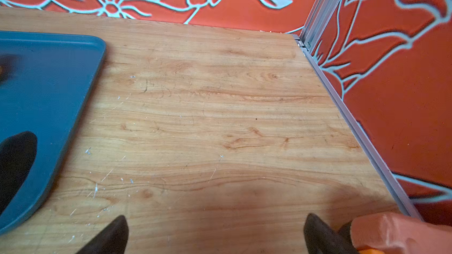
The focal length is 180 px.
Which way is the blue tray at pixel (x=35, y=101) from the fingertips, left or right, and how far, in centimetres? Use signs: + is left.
+21.7
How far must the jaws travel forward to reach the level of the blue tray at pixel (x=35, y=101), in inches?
5.4
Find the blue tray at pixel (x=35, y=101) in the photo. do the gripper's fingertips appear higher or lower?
lower
